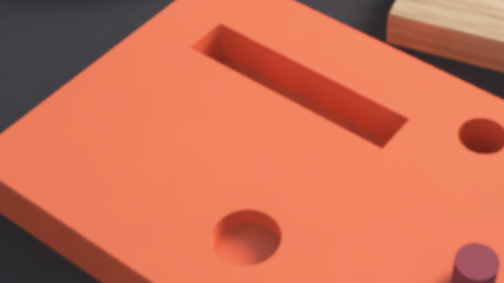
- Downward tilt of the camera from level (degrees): 47
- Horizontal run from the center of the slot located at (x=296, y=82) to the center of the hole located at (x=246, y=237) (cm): 8
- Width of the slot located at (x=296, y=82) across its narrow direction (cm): 2
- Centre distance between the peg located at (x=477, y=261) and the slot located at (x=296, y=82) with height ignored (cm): 11
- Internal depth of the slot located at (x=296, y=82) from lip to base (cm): 2
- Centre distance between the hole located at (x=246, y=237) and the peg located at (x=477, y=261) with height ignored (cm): 8
